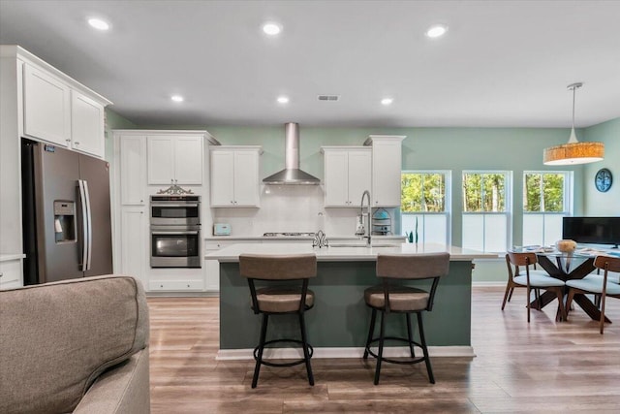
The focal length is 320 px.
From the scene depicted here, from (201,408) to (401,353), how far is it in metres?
1.66

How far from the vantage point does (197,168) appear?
4730 mm

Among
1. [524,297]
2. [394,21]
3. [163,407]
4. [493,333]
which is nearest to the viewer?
[163,407]

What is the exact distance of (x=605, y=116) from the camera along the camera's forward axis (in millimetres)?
4887

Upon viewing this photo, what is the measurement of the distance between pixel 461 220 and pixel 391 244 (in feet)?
9.89

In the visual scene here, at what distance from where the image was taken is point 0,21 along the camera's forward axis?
7.89 feet

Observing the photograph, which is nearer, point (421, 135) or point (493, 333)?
point (493, 333)

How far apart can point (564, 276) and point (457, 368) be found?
2.52 metres

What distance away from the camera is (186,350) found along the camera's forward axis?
9.52ft

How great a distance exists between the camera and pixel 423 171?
218 inches

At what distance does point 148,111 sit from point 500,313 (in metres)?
5.54

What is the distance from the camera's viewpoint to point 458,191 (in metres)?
5.54

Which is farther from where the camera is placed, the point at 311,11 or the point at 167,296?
the point at 167,296

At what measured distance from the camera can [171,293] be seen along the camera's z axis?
15.5ft

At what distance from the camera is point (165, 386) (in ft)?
7.57

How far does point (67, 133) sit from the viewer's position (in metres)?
2.79

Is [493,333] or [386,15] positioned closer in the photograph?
[386,15]

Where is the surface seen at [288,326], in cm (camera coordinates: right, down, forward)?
(-19, 102, 269)

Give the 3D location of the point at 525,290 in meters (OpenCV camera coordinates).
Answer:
(3.54, 1.37, 5.17)

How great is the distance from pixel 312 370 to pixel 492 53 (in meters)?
3.23

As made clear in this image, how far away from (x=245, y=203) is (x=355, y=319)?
2.94 meters

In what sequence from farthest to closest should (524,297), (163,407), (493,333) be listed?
(524,297)
(493,333)
(163,407)

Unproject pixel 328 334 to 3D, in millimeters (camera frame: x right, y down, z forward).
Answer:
(164, 1110, 2734)
